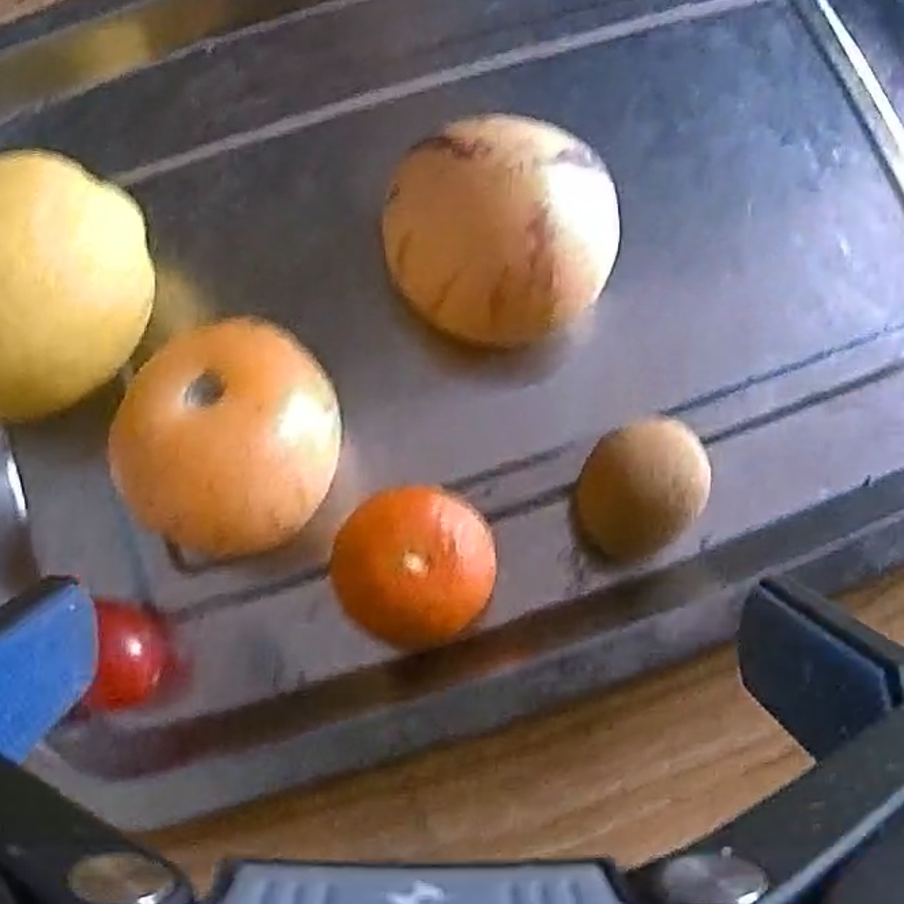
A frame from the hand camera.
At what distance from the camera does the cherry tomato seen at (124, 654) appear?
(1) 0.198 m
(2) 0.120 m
(1) 0.198 m
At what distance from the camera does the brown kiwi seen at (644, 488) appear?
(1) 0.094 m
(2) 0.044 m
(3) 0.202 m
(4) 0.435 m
(3) 0.202 m
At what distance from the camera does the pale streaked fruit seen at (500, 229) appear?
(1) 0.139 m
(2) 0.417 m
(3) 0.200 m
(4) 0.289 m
(3) 0.200 m
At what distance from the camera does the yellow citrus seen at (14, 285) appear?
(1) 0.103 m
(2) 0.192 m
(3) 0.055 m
(2) 0.192 m
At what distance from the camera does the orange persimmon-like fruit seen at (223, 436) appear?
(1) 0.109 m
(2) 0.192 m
(2) 0.192 m
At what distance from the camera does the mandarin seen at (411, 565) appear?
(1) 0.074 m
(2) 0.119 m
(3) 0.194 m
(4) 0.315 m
(3) 0.194 m
